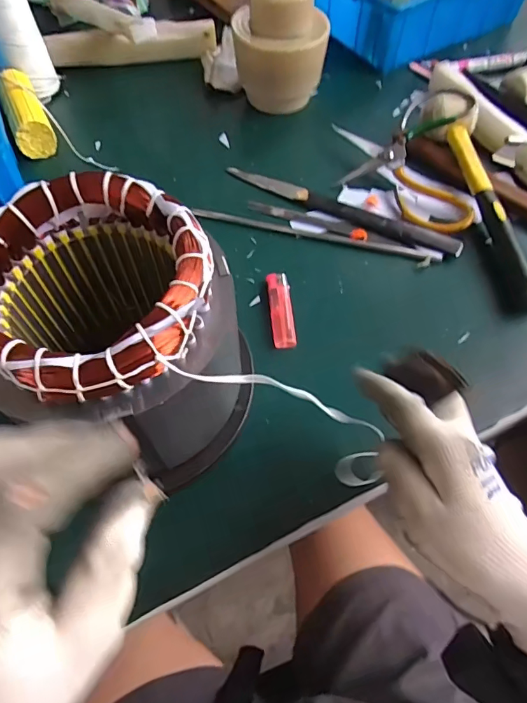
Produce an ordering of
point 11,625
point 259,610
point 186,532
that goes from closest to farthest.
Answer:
1. point 11,625
2. point 186,532
3. point 259,610

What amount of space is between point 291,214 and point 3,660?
0.445 meters

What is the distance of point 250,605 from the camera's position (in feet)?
3.255

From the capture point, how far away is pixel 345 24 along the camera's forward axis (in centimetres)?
65.7

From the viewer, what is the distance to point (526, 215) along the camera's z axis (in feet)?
1.679

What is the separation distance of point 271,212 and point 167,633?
493 millimetres

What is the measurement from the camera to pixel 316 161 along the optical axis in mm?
549

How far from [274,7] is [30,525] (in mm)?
565

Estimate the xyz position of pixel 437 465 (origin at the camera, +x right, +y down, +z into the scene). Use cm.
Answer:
(9.7, 6.3, 25.8)

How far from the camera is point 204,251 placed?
24.6cm

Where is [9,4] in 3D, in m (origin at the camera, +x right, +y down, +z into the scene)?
(-0.297, -0.406, 0.540)

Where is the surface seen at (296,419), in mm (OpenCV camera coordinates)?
(27, 57, 386)

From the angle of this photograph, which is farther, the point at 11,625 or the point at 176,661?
the point at 176,661

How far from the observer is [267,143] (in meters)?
0.563

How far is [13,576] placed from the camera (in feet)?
0.484

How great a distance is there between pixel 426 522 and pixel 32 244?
27.9 cm

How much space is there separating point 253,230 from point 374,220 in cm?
12.8

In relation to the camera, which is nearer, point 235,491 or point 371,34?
point 235,491

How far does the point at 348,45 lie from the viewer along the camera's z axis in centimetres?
67.0

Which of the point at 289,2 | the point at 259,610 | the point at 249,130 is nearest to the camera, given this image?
the point at 289,2

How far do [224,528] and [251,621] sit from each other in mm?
806

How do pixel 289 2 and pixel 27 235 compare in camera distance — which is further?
pixel 289 2

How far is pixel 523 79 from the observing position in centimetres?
56.6
